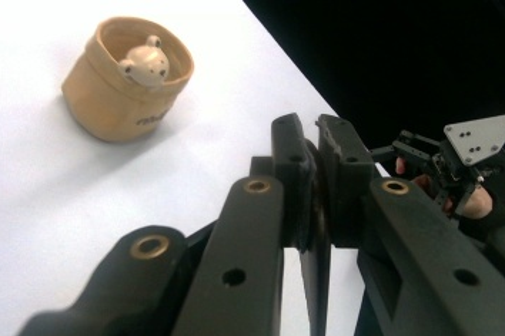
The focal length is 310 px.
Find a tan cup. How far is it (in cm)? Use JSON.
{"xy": [119, 108], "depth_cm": 23.6}
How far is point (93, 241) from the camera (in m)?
0.223
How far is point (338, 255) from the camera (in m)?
0.402
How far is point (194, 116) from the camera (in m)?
0.348
